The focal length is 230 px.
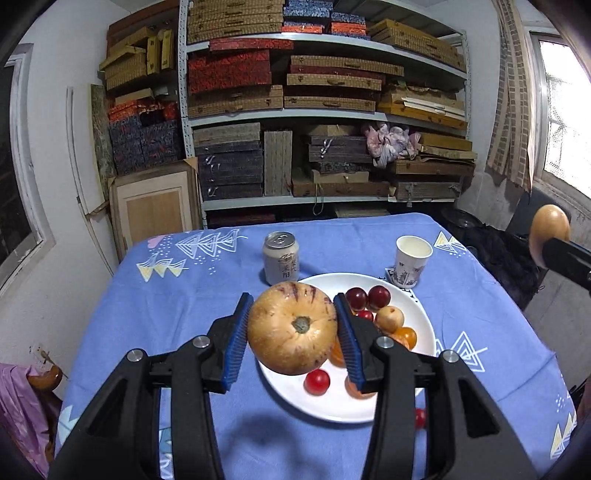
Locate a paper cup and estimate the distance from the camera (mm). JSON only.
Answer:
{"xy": [411, 260], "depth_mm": 359}

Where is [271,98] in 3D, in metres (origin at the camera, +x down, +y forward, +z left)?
(-0.773, 1.033, 0.107)

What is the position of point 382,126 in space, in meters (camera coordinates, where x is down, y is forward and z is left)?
(-0.717, 1.186, -0.560)

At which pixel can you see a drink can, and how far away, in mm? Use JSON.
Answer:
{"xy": [281, 257], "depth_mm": 380}

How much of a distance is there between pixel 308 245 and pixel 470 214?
5.255 ft

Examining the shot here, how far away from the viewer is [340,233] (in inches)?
22.10

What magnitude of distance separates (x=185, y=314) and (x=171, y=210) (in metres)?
1.02

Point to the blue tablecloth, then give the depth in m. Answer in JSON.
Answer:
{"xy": [166, 303], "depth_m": 0.374}

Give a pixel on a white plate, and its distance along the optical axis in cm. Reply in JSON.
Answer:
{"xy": [421, 316], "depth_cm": 30.1}

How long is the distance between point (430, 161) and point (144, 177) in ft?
5.74

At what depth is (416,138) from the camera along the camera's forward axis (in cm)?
116.0

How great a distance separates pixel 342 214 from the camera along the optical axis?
146.1 cm

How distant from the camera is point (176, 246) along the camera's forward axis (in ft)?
1.73

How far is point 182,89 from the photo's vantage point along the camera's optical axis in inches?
36.84

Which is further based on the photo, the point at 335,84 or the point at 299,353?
the point at 335,84

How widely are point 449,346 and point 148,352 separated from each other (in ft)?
1.59

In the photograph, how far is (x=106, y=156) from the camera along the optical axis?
1.05 meters

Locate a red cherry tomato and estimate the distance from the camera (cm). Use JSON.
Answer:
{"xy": [317, 382], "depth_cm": 23.1}

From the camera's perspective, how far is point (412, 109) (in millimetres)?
1041

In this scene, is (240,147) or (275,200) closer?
(240,147)

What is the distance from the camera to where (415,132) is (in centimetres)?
118.7

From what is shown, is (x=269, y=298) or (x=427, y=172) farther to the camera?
(x=427, y=172)
